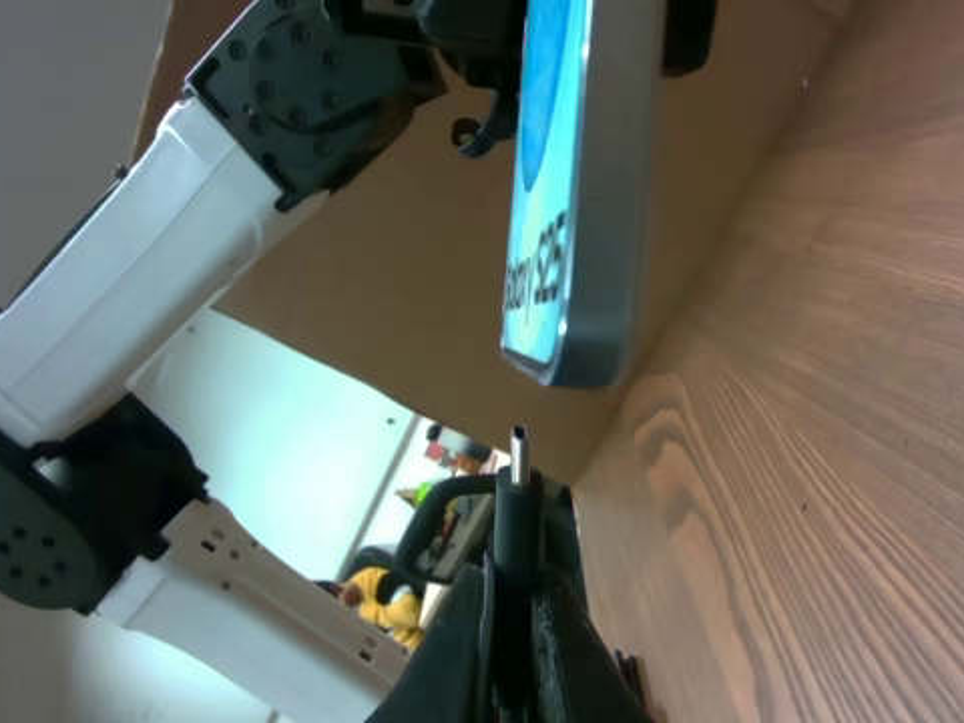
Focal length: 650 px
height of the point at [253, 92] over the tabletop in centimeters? 35.7 cm
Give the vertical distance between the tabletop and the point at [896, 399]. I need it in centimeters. 0.0 cm
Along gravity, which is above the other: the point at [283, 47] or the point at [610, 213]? The point at [283, 47]
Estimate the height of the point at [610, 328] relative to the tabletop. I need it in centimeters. 24.5 cm
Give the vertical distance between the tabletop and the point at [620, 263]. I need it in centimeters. 24.7 cm
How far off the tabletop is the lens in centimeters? 25.8 cm
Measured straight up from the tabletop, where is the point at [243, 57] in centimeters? 36.5 cm
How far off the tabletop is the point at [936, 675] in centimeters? 0.0 cm
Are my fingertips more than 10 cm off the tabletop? Yep
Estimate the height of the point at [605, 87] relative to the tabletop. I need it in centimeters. 25.5 cm
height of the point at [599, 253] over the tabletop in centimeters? 24.9 cm
